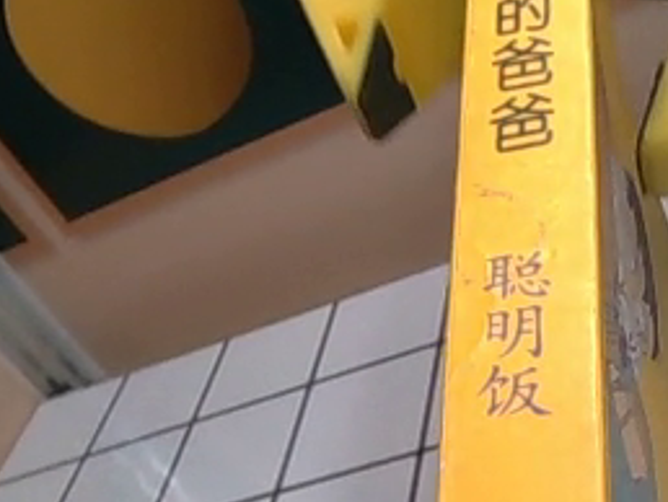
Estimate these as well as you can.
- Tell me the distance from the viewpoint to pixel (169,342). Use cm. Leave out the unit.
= 95.1
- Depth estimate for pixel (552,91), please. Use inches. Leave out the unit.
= 3.9
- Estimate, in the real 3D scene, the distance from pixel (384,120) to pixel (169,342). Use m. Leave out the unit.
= 0.771
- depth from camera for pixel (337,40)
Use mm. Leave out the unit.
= 199
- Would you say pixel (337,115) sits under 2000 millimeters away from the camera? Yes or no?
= Yes
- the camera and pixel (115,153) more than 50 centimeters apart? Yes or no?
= Yes
